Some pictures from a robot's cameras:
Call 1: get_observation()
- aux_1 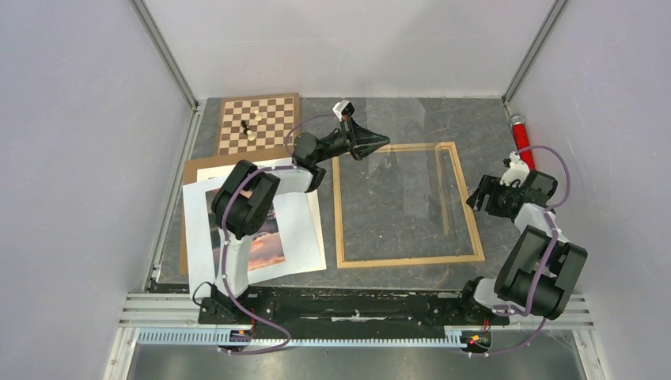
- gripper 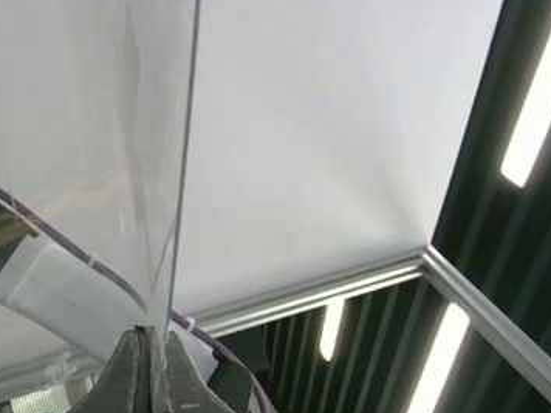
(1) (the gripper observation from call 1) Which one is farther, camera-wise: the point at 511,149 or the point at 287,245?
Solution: For the point at 511,149 versus the point at 287,245, the deeper object is the point at 511,149.
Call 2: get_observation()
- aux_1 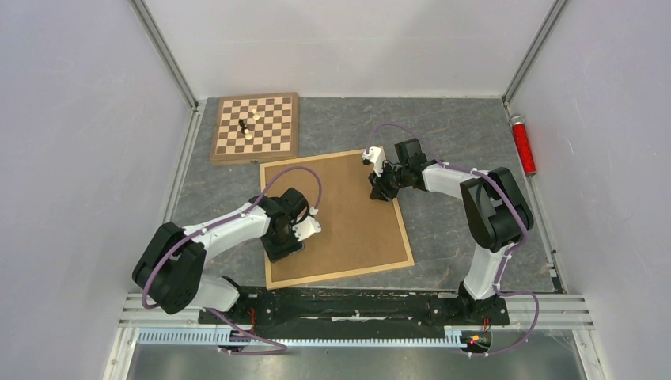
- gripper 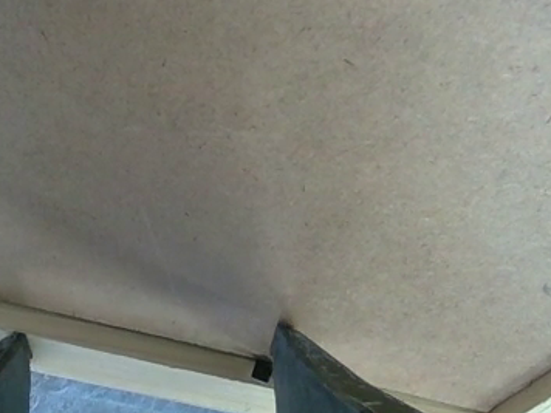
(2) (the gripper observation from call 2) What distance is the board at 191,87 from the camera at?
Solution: In camera coordinates, the board at 191,87 has a depth of 0.3 feet.
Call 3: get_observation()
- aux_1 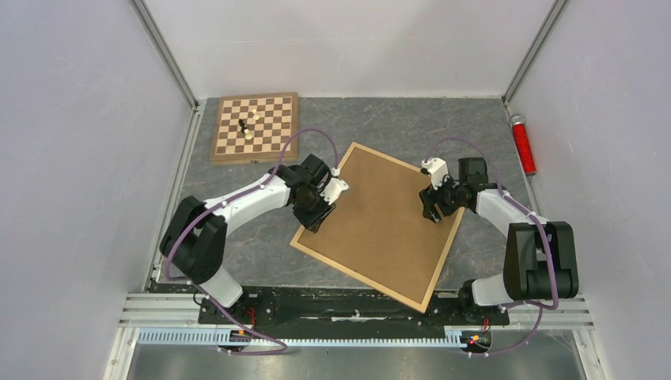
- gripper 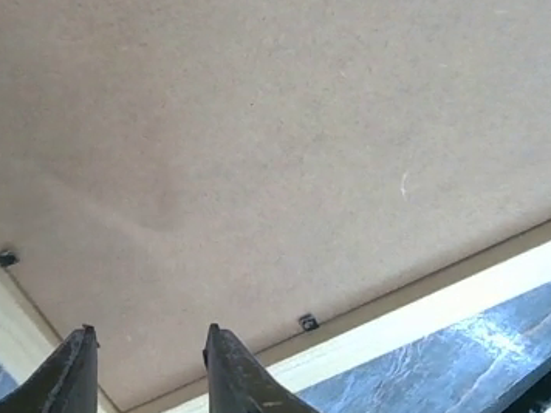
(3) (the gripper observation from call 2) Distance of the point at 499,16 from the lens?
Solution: Seen from the camera, the point at 499,16 lies at a depth of 0.3 feet.
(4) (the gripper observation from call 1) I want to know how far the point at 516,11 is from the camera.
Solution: In camera coordinates, the point at 516,11 has a depth of 7.6 feet.
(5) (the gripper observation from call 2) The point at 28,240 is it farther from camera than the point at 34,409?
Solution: No.
